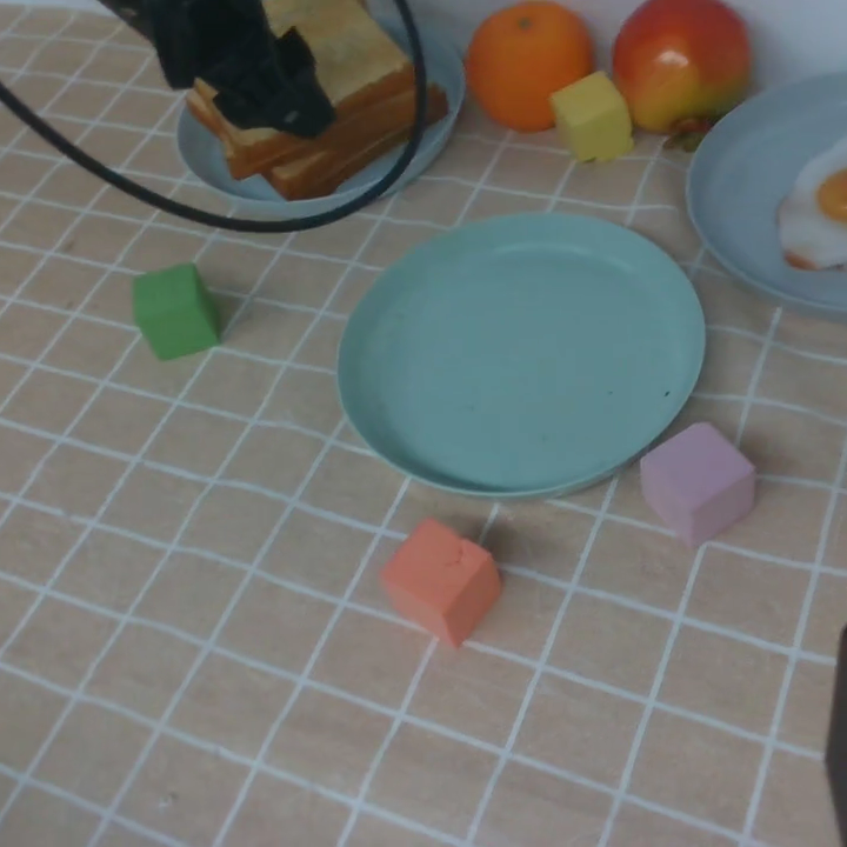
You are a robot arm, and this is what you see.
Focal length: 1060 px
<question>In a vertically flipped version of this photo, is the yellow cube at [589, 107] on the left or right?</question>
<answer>right</answer>
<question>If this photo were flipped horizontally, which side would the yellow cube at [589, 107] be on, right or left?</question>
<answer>left</answer>
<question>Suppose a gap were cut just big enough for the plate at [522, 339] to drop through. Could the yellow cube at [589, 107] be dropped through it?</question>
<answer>yes</answer>
